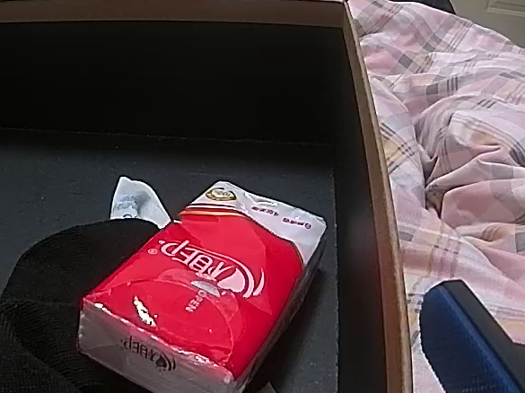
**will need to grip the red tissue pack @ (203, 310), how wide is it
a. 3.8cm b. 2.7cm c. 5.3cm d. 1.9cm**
c

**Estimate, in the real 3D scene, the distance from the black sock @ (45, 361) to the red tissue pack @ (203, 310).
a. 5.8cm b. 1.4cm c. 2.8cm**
a

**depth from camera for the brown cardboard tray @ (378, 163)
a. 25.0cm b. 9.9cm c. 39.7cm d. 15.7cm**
d

